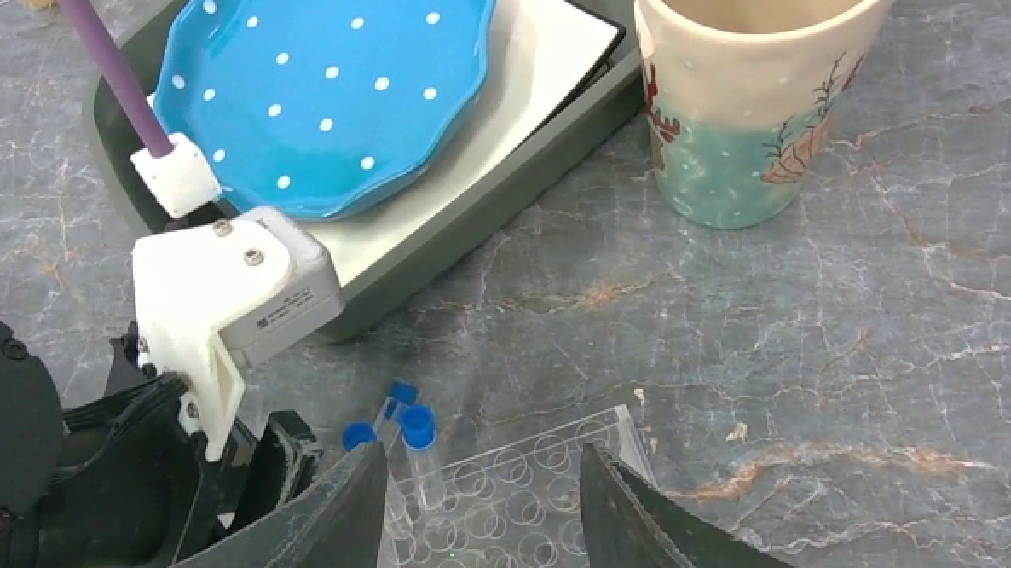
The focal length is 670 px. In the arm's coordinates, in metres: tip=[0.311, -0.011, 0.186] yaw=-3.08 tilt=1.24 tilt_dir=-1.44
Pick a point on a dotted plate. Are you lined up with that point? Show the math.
Dotted plate: pixel (317, 77)
Going straight down, the gripper lands at: (567, 545)
Error right in the image ≈ -0.119 m
Error up in the image ≈ 0.249 m
Image right, in the arm's axes = (cos(yaw), sin(yaw)) = (cos(-3.08), sin(-3.08)) = (-0.998, -0.062)
Image up, in the arm's axes = (-sin(yaw), cos(yaw)) = (0.062, -0.998)
Move = error right · image right + error up · image up = -0.119 · (-0.998, -0.062) + 0.249 · (0.062, -0.998) = (0.134, -0.241) m
Goal = tip + move = (0.311, -0.011) + (0.134, -0.241) = (0.445, -0.252) m
Distance to move = √(0.134² + (-0.241)²) = 0.276 m
Lined up (within 0.02 m)? 0.276 ≥ 0.02, so no
